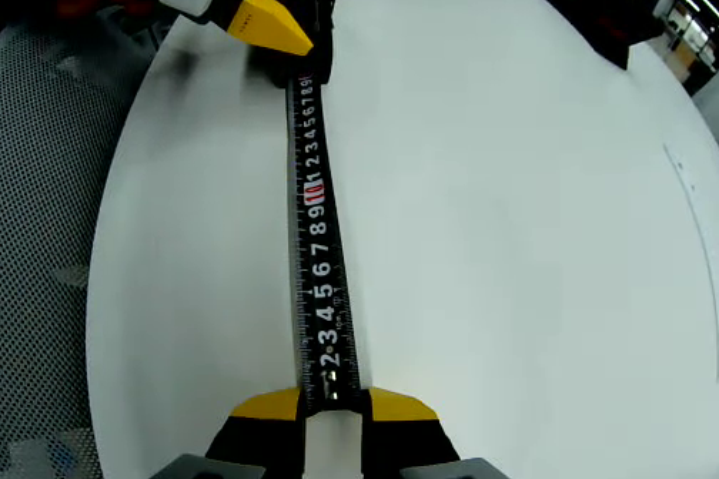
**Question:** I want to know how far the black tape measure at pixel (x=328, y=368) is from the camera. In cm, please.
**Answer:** 11.0 centimeters

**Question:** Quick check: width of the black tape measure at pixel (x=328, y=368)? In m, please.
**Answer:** 0.020 meters

